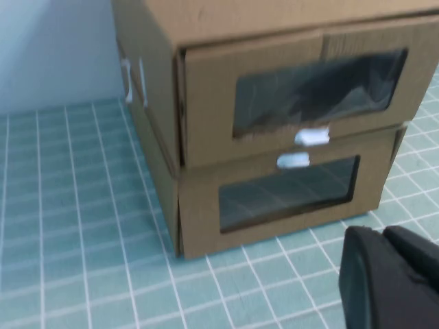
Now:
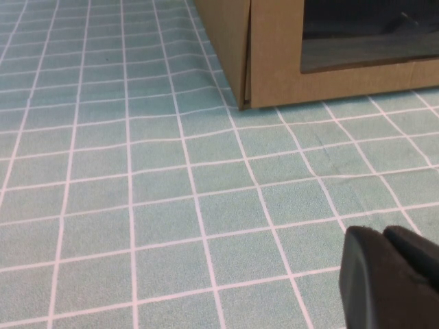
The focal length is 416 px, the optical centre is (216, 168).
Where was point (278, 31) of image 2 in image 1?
[200, 211]
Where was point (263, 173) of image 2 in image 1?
[195, 327]
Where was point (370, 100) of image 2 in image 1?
[276, 238]
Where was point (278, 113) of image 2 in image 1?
[206, 258]
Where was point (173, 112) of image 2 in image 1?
[123, 264]
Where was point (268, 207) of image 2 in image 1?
out of view
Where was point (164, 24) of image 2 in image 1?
[109, 152]
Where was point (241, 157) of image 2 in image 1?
[178, 310]
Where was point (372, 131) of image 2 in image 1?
[276, 274]
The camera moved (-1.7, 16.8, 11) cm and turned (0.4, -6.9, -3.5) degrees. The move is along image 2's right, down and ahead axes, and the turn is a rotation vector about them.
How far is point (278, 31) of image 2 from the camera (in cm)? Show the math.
Same point in image 1: (200, 211)
Lens distortion: small
Corrected for the turn = (200, 211) rotated by (-0.4, 6.9, 3.5) degrees = (247, 215)
Shift in y = 215 - 31 = 184 px
Pixels from centre = 215 - 168 = 47 px
Depth = (focal length * move down - pixels from centre * move ahead) / shift = (416 * 16.8 - 47 * 11) / 184 = (6988.8 - 517) / 184 = 6471.8 / 184 = 35.2 cm
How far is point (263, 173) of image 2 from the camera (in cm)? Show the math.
Same point in image 1: (195, 327)
Lens distortion: small
Corrected for the turn = (195, 327) rotated by (-0.4, 6.9, 3.5) degrees = (235, 330)
Shift in y = 330 - 173 = 157 px
Pixels from centre = 330 - 168 = 162 px
Depth = (focal length * move down - pixels from centre * move ahead) / shift = (416 * 16.8 - 162 * 11) / 157 = (6988.8 - 1782) / 157 = 5206.8 / 157 = 33.2 cm
